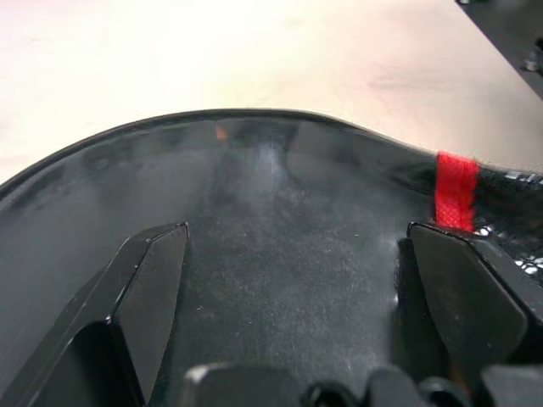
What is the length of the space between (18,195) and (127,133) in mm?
44

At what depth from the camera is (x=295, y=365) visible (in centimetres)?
8.7

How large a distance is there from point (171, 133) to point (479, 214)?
116 millimetres

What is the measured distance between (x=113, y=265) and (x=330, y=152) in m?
0.089

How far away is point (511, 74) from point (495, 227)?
159 millimetres

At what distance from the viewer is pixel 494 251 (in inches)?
2.80

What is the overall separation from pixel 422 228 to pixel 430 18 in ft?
0.768

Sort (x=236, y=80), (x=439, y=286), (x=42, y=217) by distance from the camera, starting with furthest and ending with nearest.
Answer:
(x=236, y=80), (x=42, y=217), (x=439, y=286)

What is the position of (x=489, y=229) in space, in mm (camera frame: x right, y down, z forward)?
(67, 8, 102)

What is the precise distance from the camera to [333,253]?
0.346ft

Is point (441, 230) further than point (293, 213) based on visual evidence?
No

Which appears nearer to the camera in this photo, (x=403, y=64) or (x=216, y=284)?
(x=216, y=284)

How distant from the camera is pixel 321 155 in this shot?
0.130m

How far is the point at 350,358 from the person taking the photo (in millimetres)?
87

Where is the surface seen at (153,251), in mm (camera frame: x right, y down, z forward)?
(-27, 10, 75)

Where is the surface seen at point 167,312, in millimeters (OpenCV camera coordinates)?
(-26, 27, 83)

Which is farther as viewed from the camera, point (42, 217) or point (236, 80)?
point (236, 80)

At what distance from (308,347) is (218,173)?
7.0cm

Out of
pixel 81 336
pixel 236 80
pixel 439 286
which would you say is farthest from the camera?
pixel 236 80

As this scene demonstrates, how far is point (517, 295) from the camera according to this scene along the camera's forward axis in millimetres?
61

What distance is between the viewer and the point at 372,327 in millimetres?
91

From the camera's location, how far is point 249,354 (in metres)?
0.088

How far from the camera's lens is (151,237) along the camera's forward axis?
7.9cm
